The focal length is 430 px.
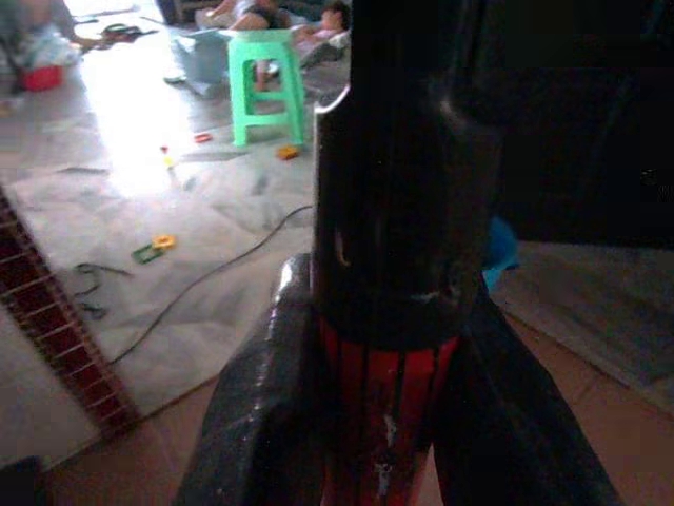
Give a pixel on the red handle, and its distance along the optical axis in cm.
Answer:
(390, 395), 6.4 cm

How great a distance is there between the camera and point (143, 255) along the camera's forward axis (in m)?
1.291

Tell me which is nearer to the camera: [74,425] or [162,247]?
[74,425]

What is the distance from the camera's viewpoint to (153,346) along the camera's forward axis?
1031 mm

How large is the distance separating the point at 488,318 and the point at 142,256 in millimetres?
1369

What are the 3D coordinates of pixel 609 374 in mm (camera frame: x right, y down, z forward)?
(609, 275, 971)

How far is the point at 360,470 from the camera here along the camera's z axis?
0.075m

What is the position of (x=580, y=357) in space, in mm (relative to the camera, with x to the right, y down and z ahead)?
(565, 246, 1006)

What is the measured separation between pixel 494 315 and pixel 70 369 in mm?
860

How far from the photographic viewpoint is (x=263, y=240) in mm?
1348

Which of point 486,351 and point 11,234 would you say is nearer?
point 486,351

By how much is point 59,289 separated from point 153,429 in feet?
1.251

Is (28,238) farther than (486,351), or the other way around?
(28,238)

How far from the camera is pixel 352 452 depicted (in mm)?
72

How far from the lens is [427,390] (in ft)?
0.210

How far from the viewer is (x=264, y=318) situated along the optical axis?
0.071m

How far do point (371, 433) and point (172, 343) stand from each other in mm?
1072

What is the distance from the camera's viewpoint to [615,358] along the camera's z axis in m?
1.003
